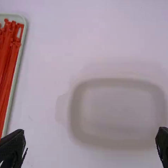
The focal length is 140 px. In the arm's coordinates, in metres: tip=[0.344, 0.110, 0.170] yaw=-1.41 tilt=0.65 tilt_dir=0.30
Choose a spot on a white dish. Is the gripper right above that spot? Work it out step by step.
White dish: pixel (118, 112)
Going straight down, the gripper lands at: (102, 119)
Error right in the image ≈ 0.035 m
Error up in the image ≈ 0.015 m
Image right, in the arm's axes = (cos(yaw), sin(yaw)) = (cos(-1.41), sin(-1.41)) = (0.160, -0.987)
Image up, in the arm's axes = (-sin(yaw), cos(yaw)) = (0.987, 0.160)
Move = error right * image right + error up * image up = 0.035 * (0.160, -0.987) + 0.015 * (0.987, 0.160) = (0.020, -0.032) m
New position = tip + move = (0.344, 0.110) + (0.020, -0.032) = (0.364, 0.078) m
Distance to move = sqrt(0.020^2 + (-0.032)^2) = 0.038 m
Lined up (within 0.02 m)? 0.038 >= 0.02, so no
